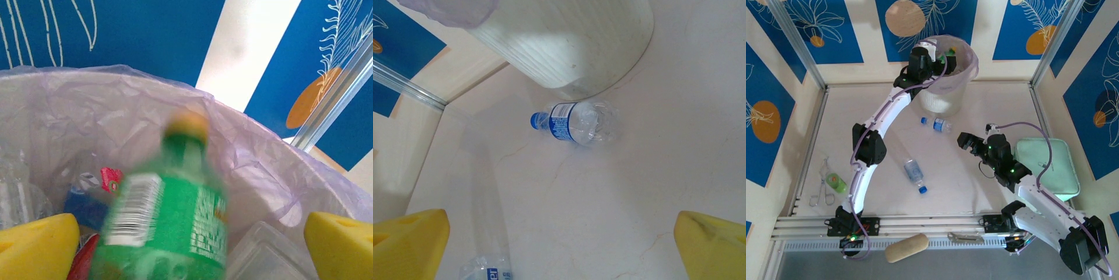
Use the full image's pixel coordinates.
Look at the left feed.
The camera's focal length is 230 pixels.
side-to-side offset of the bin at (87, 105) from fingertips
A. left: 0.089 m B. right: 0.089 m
A.
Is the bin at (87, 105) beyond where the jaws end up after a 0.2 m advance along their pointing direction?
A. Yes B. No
B.
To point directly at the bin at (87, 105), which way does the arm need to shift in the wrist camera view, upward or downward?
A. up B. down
A.
